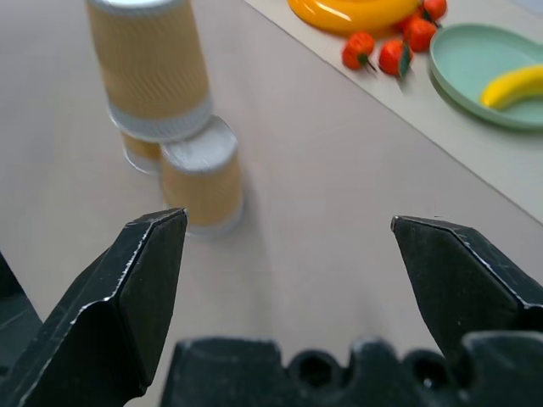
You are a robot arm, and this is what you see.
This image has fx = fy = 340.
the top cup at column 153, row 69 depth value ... 7.5 in
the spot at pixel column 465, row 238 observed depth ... 2.9 in
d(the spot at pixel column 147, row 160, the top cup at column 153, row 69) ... 4.9 in
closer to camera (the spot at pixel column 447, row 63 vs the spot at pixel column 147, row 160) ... The spot at pixel column 147, row 160
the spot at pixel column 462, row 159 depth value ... 15.2 in
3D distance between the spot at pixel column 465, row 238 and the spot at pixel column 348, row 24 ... 18.5 in
